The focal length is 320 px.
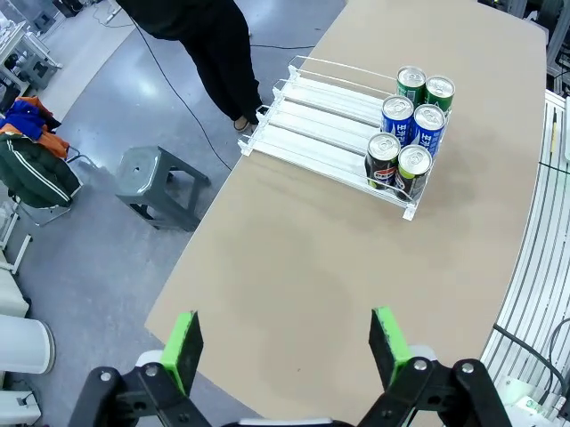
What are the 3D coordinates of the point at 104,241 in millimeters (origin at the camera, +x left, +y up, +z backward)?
(1160, -167, -1816)

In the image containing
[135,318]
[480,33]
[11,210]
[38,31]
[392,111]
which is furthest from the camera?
[38,31]

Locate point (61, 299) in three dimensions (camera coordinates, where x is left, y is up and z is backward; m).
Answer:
(1.539, -0.574, -1.754)

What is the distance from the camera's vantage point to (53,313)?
1.728 meters

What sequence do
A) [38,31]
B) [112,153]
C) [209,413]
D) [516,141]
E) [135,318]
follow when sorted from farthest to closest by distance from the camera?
[38,31]
[112,153]
[135,318]
[209,413]
[516,141]

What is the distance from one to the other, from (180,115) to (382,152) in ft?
6.151

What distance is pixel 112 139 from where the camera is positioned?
2.133 metres

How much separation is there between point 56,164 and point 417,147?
2.157 meters

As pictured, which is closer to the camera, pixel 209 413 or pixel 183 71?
pixel 209 413

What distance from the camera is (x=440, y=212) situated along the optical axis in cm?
54.2

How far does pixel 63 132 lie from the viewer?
240.4cm

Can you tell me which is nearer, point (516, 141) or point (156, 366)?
point (156, 366)

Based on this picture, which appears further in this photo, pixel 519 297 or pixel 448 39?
pixel 448 39

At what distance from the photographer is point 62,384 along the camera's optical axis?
153.0 centimetres

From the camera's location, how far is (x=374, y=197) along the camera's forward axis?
1.912 ft

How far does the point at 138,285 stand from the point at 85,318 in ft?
1.614

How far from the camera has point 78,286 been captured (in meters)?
1.748

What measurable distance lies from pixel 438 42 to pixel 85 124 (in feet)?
8.969

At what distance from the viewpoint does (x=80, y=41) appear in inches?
121.75

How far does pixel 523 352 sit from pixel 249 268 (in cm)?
62.6

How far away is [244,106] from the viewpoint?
1507 mm

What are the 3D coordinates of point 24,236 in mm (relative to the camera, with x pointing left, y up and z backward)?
(2233, -177, -2075)

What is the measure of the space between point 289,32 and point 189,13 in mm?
1370
